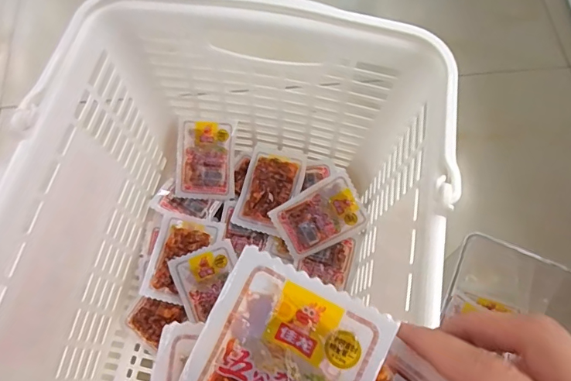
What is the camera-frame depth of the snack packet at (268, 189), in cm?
48.2
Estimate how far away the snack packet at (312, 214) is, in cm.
46.8
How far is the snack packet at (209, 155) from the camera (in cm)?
49.7
